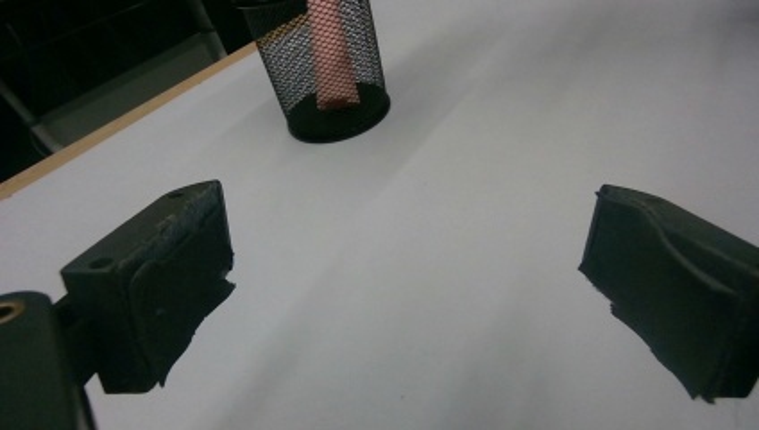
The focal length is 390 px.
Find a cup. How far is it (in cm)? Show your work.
Pixel: (326, 76)
Opposite edges: (269, 74), (378, 50)
Size in pixels = √((378 − 269)² + (74 − 50)²) = 112 px
Actual size ≈ 7.6 cm
Depth = focal length × actual size ÷ size in pixels = 390 × 7.6 ÷ 112 = 26.5 cm
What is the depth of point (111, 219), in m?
0.27
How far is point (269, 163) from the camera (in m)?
0.28
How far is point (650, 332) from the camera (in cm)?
7.3
